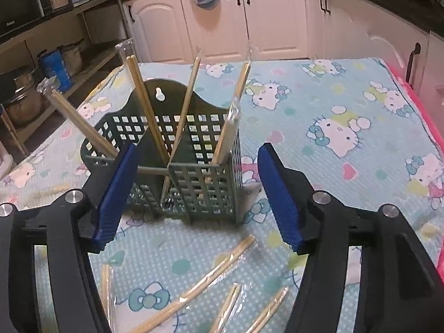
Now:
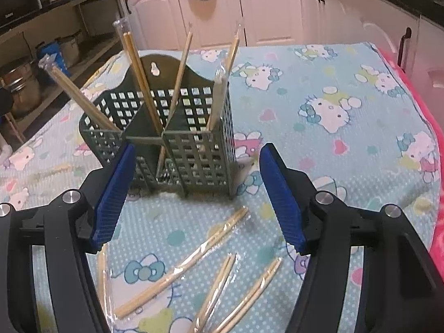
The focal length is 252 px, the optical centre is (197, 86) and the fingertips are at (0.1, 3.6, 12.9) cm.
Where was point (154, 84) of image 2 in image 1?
[159, 109]
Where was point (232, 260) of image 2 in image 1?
[238, 288]
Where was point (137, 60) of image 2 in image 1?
[140, 85]
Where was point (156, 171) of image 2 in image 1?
[161, 197]
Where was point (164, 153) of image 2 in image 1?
[169, 182]
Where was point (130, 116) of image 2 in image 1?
[134, 139]
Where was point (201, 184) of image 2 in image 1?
[207, 212]
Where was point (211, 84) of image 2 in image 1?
[219, 112]
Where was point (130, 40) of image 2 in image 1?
[134, 63]
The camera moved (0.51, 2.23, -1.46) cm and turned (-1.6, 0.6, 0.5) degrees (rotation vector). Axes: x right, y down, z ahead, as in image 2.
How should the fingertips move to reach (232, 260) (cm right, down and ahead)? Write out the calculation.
Same point in image 1: (238, 288)
Lens distortion: too large to triangulate
Depth by eye ≈ 20.8 cm
Right of the camera ≈ 3.5 cm
Down from the camera ≈ 17.6 cm
From the fingertips = (right, down, depth) − fingertips = (3.5, 17.6, 20.8) − (0.1, 3.6, 12.9) = (3.4, 14.0, 7.9) cm
If I closed now, would that point be between the fingertips? no
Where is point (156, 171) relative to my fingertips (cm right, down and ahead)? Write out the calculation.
Same point in image 1: (161, 197)
Lens distortion: too large to triangulate
Depth by eye ≈ 30.0 cm
Right of the camera ≈ -5.2 cm
Down from the camera ≈ 10.8 cm
From the fingertips = (right, down, depth) − fingertips = (-5.2, 10.8, 30.0) − (0.1, 3.6, 12.9) = (-5.3, 7.2, 17.1) cm
If I closed now, would that point be between the fingertips? no
